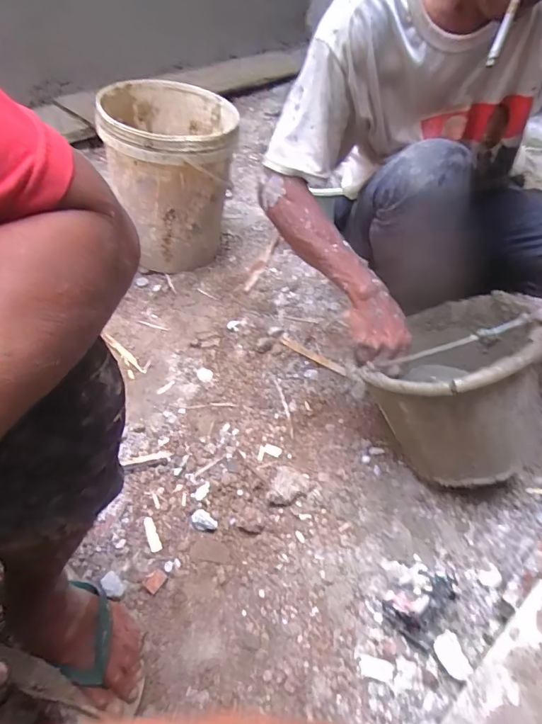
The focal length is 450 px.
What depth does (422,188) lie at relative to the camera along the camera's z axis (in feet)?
2.09

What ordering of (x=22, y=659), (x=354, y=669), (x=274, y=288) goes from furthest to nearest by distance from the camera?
1. (x=274, y=288)
2. (x=354, y=669)
3. (x=22, y=659)

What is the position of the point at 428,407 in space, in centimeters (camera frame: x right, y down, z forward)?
(21.7, 6.3, 62.5)

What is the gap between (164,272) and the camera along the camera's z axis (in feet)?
3.97

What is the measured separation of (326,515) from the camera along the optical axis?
71.7cm

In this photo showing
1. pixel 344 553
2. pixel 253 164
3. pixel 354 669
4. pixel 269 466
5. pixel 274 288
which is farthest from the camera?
pixel 253 164

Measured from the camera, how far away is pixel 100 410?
332 mm

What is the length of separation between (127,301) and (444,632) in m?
0.94

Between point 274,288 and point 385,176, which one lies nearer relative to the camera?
point 385,176

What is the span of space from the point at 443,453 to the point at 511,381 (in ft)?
0.49

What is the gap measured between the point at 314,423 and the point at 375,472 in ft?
0.48

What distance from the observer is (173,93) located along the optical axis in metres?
1.16

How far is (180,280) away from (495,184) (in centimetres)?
74.2

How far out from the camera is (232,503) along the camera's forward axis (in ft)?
2.42

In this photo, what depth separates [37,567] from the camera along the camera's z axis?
0.49 metres

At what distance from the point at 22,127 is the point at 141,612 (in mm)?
613

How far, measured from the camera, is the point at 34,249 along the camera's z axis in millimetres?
254

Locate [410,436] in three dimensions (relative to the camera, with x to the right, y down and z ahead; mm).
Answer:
(208, 112, 678)

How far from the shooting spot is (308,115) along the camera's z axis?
70.3 centimetres

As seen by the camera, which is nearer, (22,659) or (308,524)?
(22,659)

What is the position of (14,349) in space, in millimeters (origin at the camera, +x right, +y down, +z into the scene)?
(-132, -6, 233)

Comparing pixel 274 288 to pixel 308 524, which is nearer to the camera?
pixel 308 524

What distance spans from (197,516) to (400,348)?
1.365 ft
